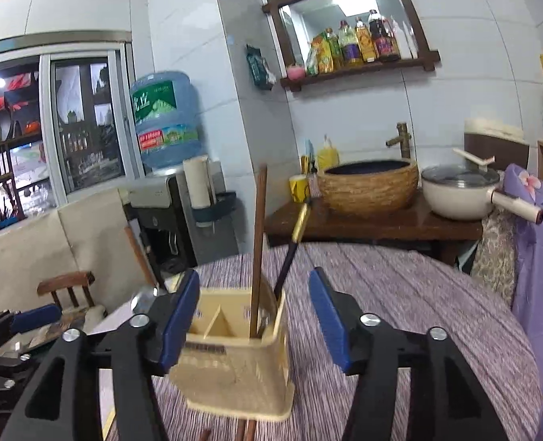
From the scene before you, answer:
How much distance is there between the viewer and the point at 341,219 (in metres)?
0.786

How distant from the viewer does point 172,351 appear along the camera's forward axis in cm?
7.4

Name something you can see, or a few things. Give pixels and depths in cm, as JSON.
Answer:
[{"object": "black gold-tipped utensil", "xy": [293, 242], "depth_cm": 21.8}]

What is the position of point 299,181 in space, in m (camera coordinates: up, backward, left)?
(0.175, -1.086, -0.128)

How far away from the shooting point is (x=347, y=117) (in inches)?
40.33

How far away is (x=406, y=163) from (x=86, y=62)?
1.475m

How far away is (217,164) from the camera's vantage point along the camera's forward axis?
97.8 centimetres

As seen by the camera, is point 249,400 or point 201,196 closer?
point 249,400

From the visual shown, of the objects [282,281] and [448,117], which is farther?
[448,117]

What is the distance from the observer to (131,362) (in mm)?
56

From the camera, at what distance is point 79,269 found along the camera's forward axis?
0.754 metres

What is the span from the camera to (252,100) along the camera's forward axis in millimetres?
906

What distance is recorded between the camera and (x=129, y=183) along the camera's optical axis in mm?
923

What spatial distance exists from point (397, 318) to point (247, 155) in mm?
757

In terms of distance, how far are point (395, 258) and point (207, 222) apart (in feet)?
2.005

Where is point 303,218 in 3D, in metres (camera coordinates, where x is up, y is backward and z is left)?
(0.002, -0.220, -0.028)

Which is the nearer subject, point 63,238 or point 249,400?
point 249,400

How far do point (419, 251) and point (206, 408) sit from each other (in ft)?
2.246
